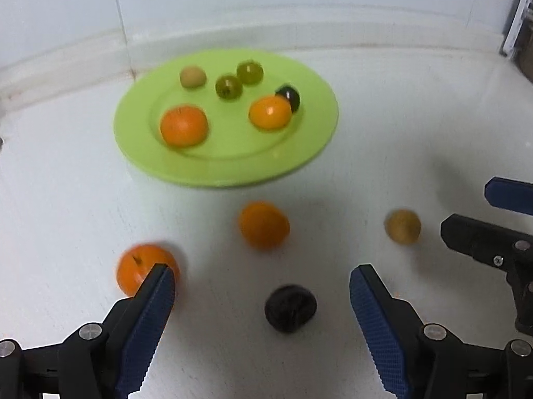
If you convert top-origin pixel y to y-up coordinates using y' = height - y, which has the smaller y', the dark fruit at 290,307 or the yellow-brown fruit at 402,226?
the dark fruit

Scanning this photo from top to bottom, which do you reach first, the yellow-brown fruit at 402,226 or the dark fruit at 290,307?
the yellow-brown fruit

To put the yellow-brown fruit at 402,226 at the image centre by sliding the object itself, should it move left or right?
left

To help a person at the camera spot the yellow-brown fruit at 402,226, should I tell them it's right or left of the dark fruit at 290,307?
right

